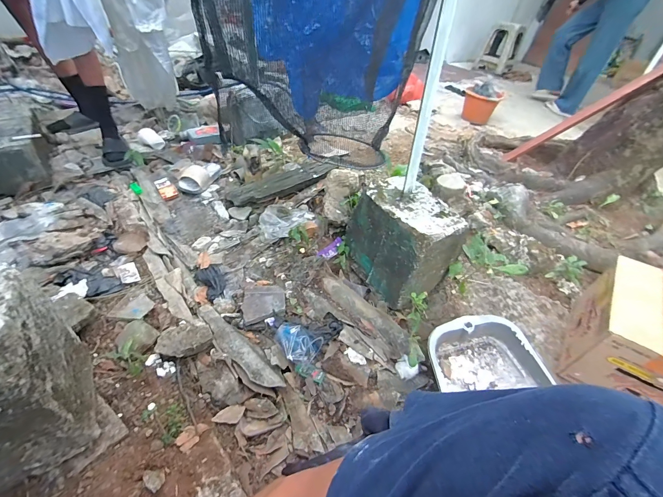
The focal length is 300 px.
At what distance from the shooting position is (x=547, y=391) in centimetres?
16.2

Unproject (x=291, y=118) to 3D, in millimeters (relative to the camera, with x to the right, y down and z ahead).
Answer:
(-210, -684, 1596)

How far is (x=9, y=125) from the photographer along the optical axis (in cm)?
110.2

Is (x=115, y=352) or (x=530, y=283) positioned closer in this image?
(x=115, y=352)

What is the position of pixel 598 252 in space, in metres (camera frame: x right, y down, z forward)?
(0.941, 0.013, 1.070)

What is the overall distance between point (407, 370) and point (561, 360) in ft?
1.46

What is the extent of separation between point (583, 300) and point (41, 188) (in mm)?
1844

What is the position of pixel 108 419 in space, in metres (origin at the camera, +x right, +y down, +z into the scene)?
(-0.444, 0.340, 0.605)

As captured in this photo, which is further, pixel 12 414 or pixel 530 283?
pixel 530 283

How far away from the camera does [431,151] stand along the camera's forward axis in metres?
1.77

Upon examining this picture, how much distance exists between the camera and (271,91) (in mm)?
1524

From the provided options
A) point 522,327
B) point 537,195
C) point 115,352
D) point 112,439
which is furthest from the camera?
point 537,195

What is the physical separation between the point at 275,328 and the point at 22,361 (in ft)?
1.63

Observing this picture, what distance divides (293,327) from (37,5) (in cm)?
131.5

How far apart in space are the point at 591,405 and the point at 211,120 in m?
1.97

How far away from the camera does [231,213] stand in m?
1.20

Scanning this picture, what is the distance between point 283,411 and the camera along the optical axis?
0.73m

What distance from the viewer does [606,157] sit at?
49.26 inches

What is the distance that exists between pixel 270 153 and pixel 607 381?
60.05 inches

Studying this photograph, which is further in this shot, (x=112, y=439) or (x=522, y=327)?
(x=522, y=327)

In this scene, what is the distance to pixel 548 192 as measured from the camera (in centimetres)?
133.0

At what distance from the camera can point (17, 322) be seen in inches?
17.10

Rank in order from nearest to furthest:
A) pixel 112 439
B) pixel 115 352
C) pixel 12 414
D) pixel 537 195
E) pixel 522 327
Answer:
1. pixel 12 414
2. pixel 112 439
3. pixel 115 352
4. pixel 522 327
5. pixel 537 195
